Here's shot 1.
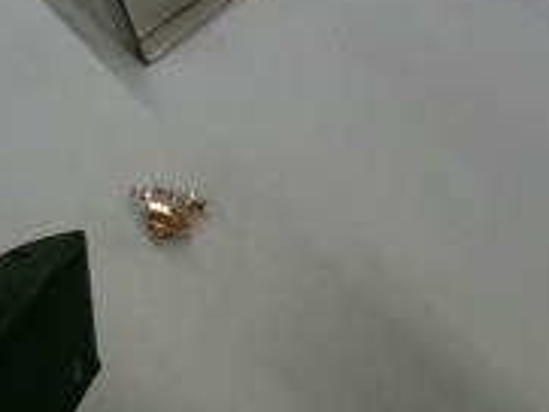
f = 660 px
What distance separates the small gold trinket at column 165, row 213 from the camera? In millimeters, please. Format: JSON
{"result_mm": 154}
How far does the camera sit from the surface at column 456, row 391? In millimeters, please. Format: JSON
{"result_mm": 138}
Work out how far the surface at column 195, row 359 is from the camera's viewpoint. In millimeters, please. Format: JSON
{"result_mm": 143}
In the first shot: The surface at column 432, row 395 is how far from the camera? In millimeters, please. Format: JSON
{"result_mm": 138}
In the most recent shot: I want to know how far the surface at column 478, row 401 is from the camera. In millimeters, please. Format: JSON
{"result_mm": 138}
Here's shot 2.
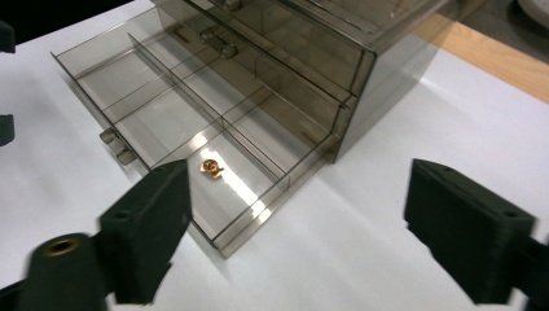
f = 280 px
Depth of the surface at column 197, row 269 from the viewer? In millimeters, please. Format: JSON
{"result_mm": 176}
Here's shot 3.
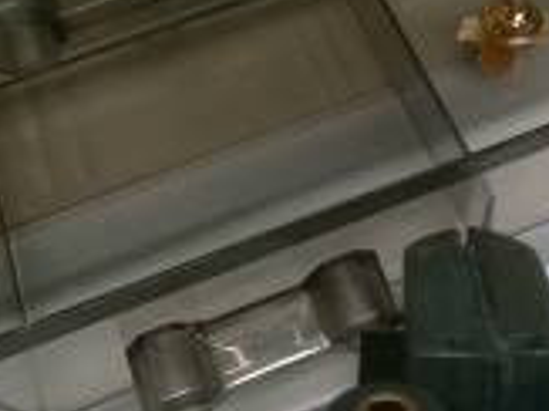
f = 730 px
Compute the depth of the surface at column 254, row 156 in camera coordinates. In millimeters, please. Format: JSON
{"result_mm": 132}
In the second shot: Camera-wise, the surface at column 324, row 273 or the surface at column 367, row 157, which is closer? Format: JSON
{"result": "surface at column 324, row 273"}
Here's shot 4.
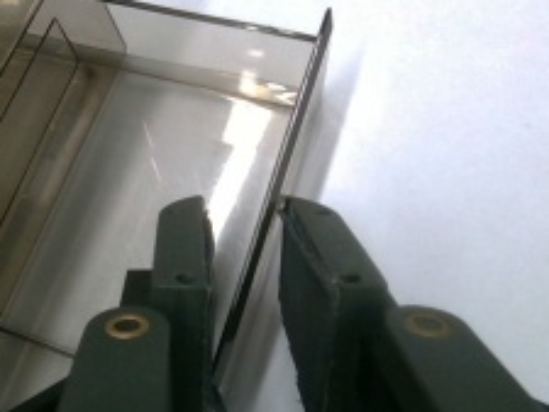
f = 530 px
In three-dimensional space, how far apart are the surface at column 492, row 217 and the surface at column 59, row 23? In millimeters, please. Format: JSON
{"result_mm": 104}
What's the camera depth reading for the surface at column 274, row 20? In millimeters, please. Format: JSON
{"result_mm": 145}
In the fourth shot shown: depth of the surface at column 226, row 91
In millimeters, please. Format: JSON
{"result_mm": 137}
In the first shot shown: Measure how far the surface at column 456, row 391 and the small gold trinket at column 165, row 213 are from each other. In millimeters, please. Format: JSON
{"result_mm": 76}
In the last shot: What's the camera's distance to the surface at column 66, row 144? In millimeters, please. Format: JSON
{"result_mm": 130}
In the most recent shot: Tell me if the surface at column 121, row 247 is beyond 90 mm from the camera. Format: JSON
{"result": true}
